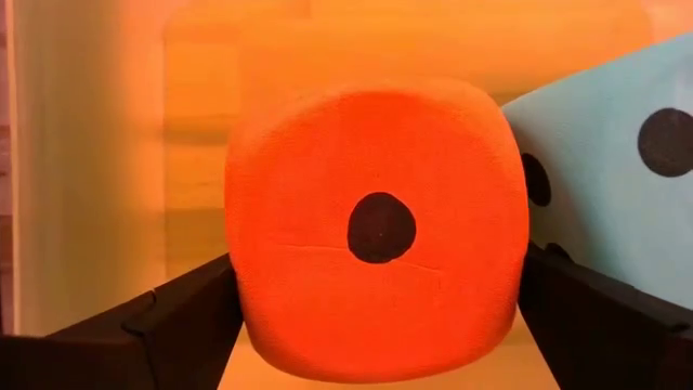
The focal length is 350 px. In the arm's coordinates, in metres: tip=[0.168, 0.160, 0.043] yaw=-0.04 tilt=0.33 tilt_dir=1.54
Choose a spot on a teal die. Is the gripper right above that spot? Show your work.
Teal die: at (617, 163)
Spot straight below the gripper: (382, 259)
Offset right in the image: about 0.054 m
Offset up in the image: about 0.027 m
Image right, in the arm's axes = (cos(yaw), sin(yaw)) = (cos(-0.04), sin(-0.04)) = (0.999, -0.040)
Image up, in the arm's axes = (-sin(yaw), cos(yaw)) = (0.040, 0.999)
Move = offset right * image right + offset up * image up = 0.054 * (0.999, -0.040) + 0.027 * (0.040, 0.999) = (0.055, 0.025) m
Target = tip + move = (0.168, 0.160) + (0.055, 0.025) = (0.223, 0.185) m
Distance to move = sqrt(0.055^2 + 0.025^2) = 0.060 m
Lined up (within 0.02 m)? 0.060 >= 0.02, so no
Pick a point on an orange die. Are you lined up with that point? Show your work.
Orange die: at (373, 226)
Spot straight below the gripper: (382, 259)
Offset right in the image: about -0.003 m
Offset up in the image: about 0.012 m
Image right, in the arm's axes = (cos(yaw), sin(yaw)) = (cos(-0.04), sin(-0.04)) = (0.999, -0.040)
Image up, in the arm's axes = (-sin(yaw), cos(yaw)) = (0.040, 0.999)
Move = offset right * image right + offset up * image up = -0.003 * (0.999, -0.040) + 0.012 * (0.040, 0.999) = (-0.003, 0.012) m
Target = tip + move = (0.168, 0.160) + (-0.003, 0.012) = (0.165, 0.172) m
Distance to move = sqrt((-0.003)^2 + 0.012^2) = 0.012 m
Lined up (within 0.02 m)? 0.012 < 0.02, so yes
